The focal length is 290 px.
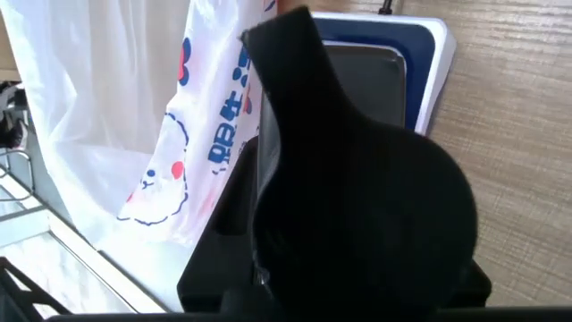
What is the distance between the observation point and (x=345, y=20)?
0.513 ft

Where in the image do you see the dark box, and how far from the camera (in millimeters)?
(374, 82), 140 millimeters

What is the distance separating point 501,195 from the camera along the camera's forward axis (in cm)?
18.8

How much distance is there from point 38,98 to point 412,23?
290 mm

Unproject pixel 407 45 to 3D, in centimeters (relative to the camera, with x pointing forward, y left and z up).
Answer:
(14.1, -5.9, 5.6)

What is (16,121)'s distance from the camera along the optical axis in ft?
7.376

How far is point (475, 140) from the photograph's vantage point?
19.0 centimetres

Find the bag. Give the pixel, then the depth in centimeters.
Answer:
(134,134), 30.4 centimeters

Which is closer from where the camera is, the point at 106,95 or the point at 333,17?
the point at 333,17

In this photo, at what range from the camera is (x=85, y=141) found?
0.901 feet

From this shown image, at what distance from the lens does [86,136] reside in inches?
10.80

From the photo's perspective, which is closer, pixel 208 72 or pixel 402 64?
pixel 402 64

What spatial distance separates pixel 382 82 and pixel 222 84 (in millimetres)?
105

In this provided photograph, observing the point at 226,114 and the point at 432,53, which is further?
the point at 226,114

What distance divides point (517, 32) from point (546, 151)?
73 millimetres

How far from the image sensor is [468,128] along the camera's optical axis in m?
0.191

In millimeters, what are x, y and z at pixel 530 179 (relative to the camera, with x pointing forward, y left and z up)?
(179, -151, -12)

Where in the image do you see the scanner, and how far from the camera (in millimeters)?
(380,62), 140 millimeters

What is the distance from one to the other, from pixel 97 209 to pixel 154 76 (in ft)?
0.470

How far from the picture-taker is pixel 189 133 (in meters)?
0.206
